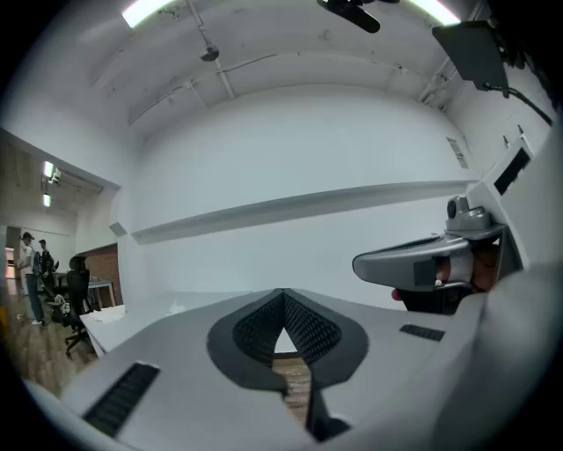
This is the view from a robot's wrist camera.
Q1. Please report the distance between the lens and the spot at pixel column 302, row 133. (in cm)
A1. Around 104.6 cm

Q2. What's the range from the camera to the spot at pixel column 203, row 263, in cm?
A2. Around 118.1 cm

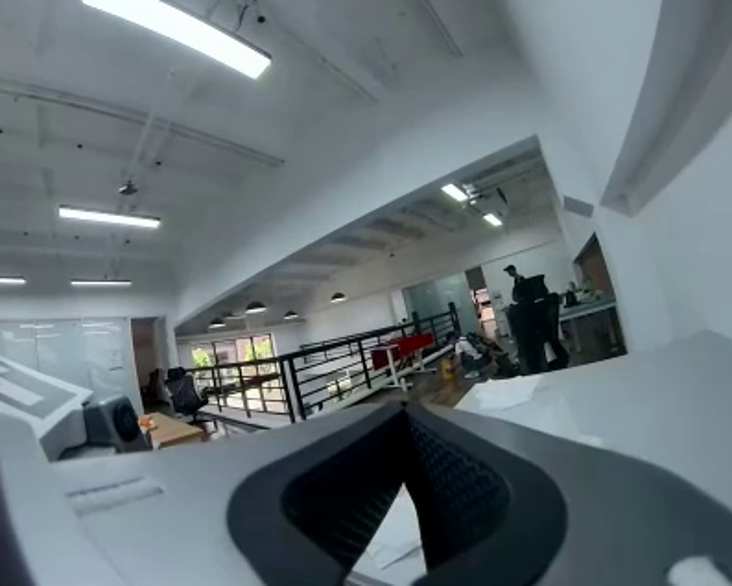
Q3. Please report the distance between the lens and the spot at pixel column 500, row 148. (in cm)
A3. Around 168.9 cm

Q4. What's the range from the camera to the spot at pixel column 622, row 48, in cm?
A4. Around 33.7 cm

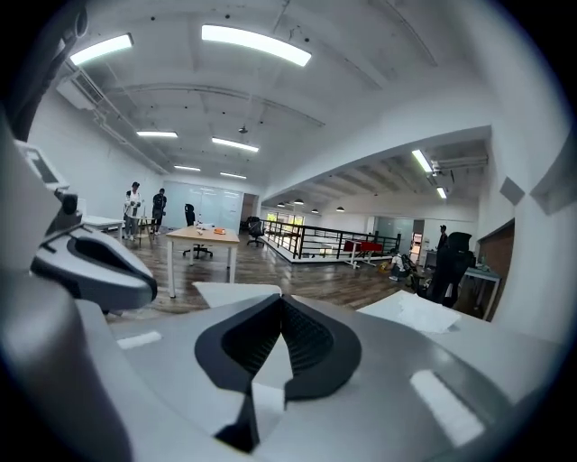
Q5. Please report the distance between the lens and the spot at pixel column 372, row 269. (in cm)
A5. Around 355.3 cm

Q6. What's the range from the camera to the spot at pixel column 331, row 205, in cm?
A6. Around 556.0 cm

